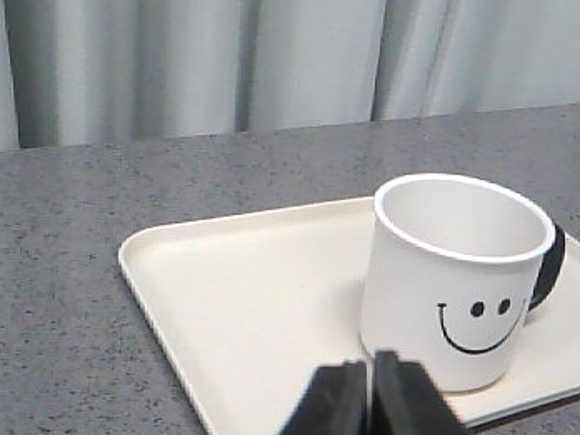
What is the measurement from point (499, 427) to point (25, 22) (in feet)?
1.426

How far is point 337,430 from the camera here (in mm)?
97

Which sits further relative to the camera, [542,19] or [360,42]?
[542,19]

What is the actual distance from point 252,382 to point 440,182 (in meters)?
0.148

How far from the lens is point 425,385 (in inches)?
4.30

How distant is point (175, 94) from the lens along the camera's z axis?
26.69 inches

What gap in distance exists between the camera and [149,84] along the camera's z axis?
0.681 meters

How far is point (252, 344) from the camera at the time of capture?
0.437 meters

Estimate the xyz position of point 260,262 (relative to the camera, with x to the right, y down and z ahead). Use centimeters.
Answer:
(-1.8, 2.8, 51.0)

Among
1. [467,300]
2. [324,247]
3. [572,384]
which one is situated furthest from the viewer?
[324,247]

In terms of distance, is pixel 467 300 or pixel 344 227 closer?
pixel 467 300

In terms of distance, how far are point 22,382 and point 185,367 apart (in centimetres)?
7.5

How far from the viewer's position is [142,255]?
1.648 ft

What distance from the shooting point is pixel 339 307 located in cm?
47.6

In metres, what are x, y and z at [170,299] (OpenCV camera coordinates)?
(-0.066, 0.046, 0.467)

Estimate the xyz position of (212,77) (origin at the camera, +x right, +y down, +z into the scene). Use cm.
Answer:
(-6.2, -11.3, 67.1)

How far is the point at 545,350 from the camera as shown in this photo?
45.6cm

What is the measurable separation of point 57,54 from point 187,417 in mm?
340

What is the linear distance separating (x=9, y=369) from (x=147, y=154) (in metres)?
0.262

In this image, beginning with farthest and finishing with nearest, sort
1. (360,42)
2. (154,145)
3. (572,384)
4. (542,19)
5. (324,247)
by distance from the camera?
(542,19) > (360,42) > (154,145) > (324,247) > (572,384)

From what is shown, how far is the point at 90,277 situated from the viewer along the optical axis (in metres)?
0.483

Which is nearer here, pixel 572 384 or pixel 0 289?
pixel 572 384

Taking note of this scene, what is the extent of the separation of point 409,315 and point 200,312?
12.4cm
